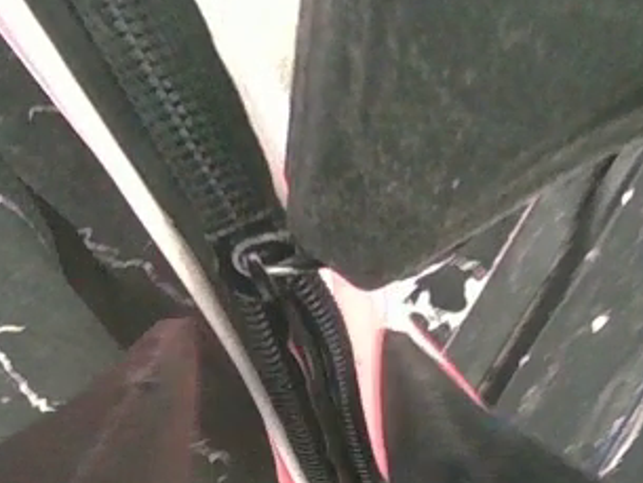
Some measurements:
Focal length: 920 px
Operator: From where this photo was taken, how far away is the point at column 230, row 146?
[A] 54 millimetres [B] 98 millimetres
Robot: B
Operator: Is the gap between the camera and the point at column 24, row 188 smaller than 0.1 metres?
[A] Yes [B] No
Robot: B
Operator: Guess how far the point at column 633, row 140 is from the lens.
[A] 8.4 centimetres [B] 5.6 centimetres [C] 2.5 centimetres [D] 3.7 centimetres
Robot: A
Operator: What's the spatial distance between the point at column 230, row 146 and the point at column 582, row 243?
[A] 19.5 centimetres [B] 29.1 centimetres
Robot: B
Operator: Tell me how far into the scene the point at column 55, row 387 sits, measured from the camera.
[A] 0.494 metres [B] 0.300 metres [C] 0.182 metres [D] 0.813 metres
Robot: B
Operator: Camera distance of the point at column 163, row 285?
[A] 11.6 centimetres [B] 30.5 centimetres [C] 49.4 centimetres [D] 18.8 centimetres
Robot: B
